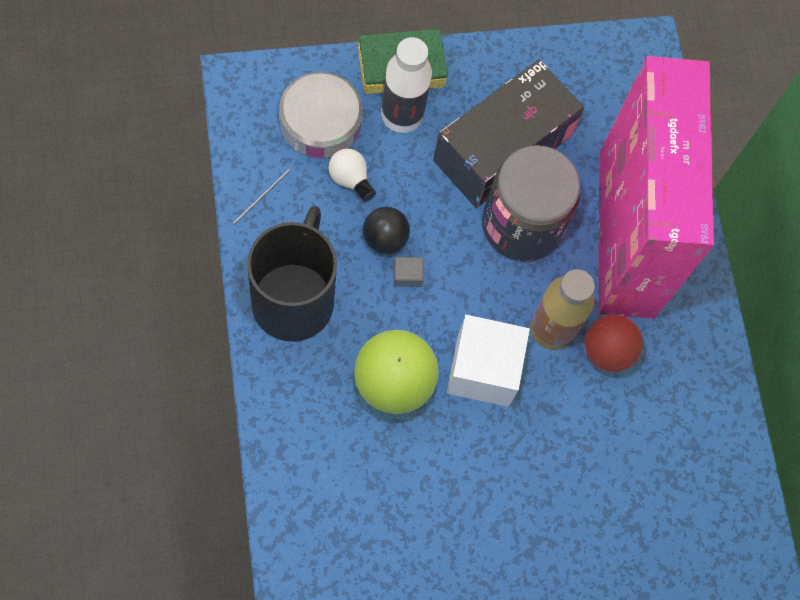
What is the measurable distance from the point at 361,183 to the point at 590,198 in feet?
0.79

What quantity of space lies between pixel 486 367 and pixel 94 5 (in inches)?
50.09

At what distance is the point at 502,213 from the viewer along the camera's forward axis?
1285mm

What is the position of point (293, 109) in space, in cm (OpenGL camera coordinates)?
(-10.8, 19.3, -136.4)

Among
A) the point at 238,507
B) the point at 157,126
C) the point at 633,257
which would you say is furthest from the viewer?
the point at 157,126

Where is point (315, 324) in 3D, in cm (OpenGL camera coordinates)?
(-8.1, -2.4, -129.1)

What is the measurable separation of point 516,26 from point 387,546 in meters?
1.26

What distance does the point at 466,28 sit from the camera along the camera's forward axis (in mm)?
2278

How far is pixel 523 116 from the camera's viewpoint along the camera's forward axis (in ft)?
4.41

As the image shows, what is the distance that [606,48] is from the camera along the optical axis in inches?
57.24

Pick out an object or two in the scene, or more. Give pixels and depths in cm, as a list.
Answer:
- ball (613, 343): 128.6 cm

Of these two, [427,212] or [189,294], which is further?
[189,294]

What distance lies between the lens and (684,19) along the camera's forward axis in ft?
7.59

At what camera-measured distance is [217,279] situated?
6.890ft

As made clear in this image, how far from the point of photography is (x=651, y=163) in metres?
1.18

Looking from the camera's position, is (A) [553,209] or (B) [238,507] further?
(B) [238,507]

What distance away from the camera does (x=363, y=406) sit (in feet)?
4.28

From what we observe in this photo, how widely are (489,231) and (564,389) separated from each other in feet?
0.57
